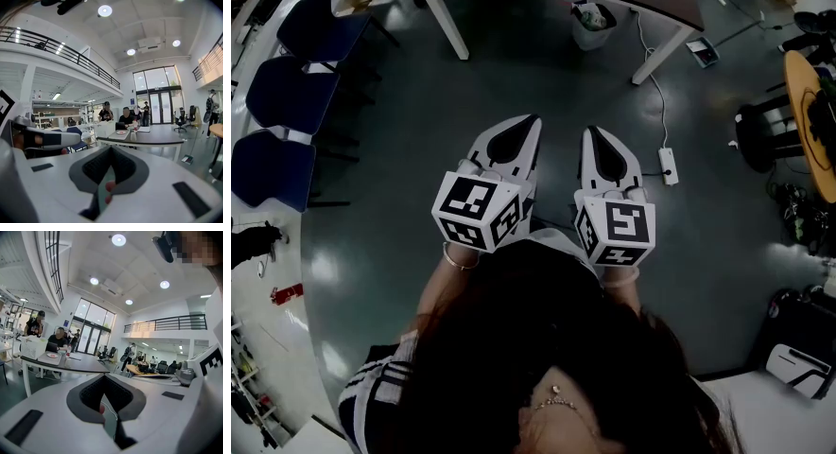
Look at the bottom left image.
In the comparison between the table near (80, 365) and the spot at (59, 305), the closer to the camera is the table near (80, 365).
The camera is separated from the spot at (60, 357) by 0.80m.
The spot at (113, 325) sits 5.85m from the camera.
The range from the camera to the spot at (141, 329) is 4.86m.
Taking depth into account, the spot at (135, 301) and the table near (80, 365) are 6.60m apart.
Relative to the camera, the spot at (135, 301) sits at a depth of 5.34m.
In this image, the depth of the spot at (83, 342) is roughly 4.87m.
